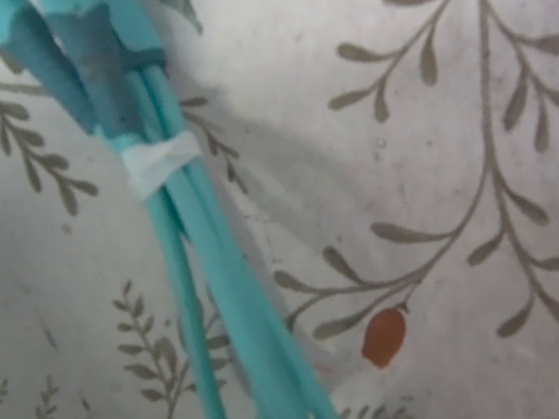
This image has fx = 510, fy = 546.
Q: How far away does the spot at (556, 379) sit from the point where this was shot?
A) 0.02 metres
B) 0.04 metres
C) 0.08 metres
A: C
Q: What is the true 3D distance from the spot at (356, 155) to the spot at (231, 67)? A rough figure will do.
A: 0.03 metres
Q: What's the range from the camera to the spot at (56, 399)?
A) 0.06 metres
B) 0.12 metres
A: B
